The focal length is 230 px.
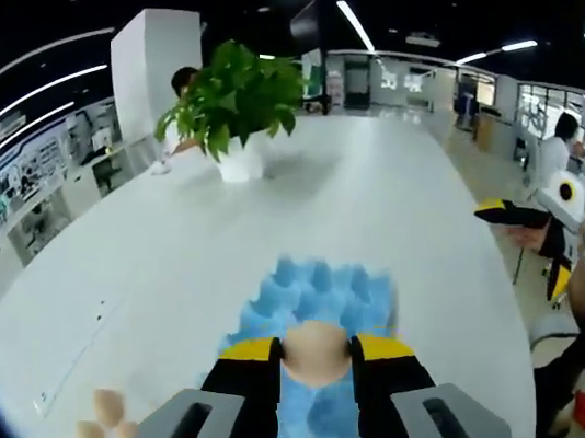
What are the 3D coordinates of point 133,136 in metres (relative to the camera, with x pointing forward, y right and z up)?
(2.614, -2.312, 1.199)

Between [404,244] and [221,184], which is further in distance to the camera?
[221,184]

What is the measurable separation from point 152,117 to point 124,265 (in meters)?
2.854

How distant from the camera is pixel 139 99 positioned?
2.266 metres

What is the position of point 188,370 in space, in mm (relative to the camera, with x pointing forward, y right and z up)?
(196, -118, -163)

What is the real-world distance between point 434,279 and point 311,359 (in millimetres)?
259

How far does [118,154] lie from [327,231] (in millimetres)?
3610

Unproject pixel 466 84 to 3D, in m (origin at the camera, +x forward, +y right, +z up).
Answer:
(4.235, 4.636, 3.802)

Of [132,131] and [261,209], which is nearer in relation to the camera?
[261,209]

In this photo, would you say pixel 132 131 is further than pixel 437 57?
No

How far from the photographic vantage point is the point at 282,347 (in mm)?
104

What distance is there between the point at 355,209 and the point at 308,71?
53.86 inches

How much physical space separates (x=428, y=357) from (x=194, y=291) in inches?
12.11

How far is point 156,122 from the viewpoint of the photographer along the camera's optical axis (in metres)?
2.426

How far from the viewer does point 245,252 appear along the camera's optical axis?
1.187ft

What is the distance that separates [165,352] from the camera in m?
0.214

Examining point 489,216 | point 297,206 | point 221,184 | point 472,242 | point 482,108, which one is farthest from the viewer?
point 482,108

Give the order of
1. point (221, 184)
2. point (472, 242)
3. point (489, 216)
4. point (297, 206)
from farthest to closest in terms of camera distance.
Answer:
point (221, 184), point (297, 206), point (472, 242), point (489, 216)

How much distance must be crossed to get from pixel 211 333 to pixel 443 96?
7109 millimetres

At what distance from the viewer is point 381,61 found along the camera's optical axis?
492.8 cm

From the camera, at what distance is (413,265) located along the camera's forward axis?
300mm

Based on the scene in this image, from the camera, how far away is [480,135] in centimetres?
367.7

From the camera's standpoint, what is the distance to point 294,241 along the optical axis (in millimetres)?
373
